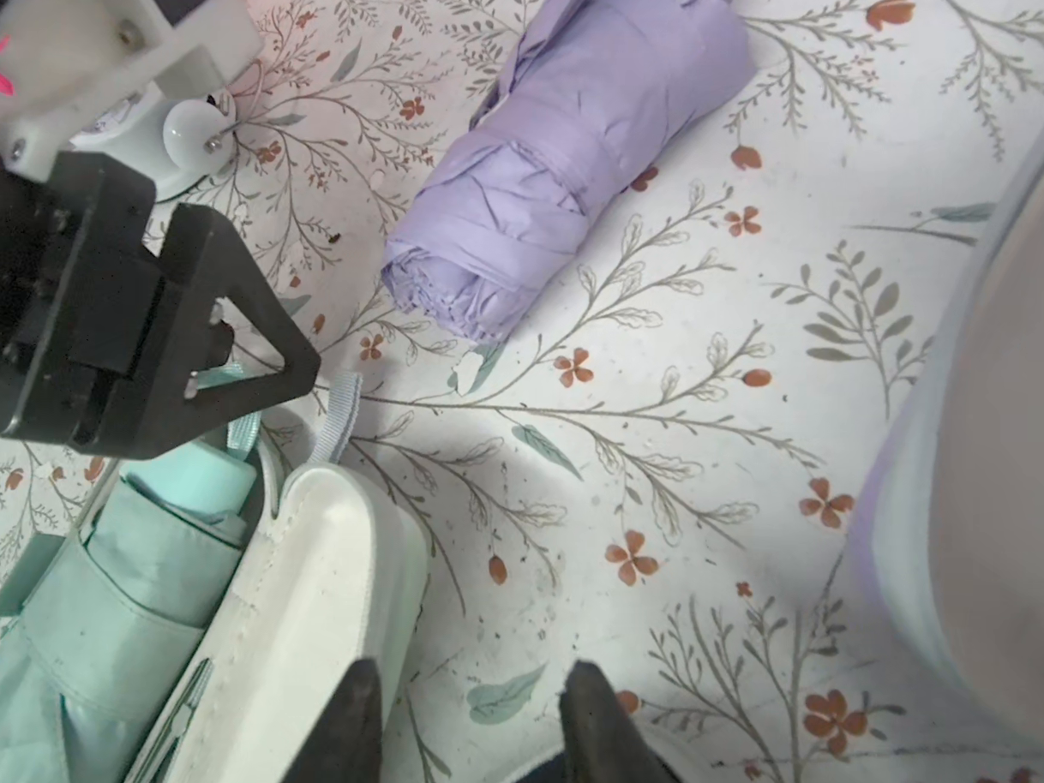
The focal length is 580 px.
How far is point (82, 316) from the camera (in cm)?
13.7
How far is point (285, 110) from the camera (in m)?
0.339
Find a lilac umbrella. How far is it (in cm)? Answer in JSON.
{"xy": [630, 56], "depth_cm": 19.5}
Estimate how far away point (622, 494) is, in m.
0.181
